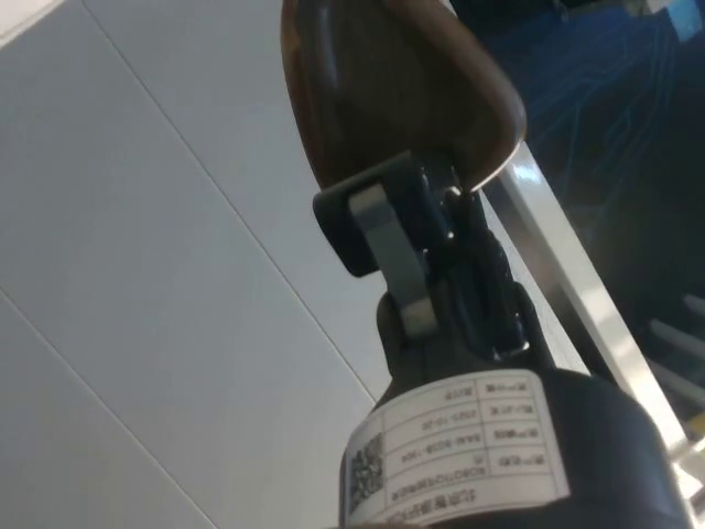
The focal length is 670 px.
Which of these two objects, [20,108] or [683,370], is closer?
[20,108]

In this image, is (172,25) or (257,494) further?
(257,494)

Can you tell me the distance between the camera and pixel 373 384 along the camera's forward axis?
1.324 meters

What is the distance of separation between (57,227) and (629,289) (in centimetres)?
215.2

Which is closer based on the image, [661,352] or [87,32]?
[87,32]

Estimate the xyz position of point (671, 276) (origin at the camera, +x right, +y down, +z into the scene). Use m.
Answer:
(1.228, -0.002, 2.621)

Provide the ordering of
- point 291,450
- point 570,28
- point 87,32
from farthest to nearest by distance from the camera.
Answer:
point 570,28 > point 291,450 > point 87,32

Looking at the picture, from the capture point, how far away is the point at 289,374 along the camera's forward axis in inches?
50.32

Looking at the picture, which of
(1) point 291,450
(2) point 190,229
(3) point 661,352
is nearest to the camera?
(2) point 190,229

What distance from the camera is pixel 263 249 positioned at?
1.195 metres

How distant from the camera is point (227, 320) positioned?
1222mm

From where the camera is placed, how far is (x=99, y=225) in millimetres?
1126

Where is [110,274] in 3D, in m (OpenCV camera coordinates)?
(-0.418, -0.003, 1.155)

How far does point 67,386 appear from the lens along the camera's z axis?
1.193 meters

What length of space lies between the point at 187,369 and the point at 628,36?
197.4cm

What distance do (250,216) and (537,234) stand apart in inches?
37.80

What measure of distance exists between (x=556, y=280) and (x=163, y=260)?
3.919 ft

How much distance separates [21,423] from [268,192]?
596 millimetres

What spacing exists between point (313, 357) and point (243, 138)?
42.9cm

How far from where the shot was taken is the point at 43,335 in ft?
3.798

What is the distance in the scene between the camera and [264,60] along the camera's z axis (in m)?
1.096

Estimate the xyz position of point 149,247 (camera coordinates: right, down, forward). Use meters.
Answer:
(-0.353, -0.050, 1.155)

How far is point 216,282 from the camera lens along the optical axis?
1.198 meters
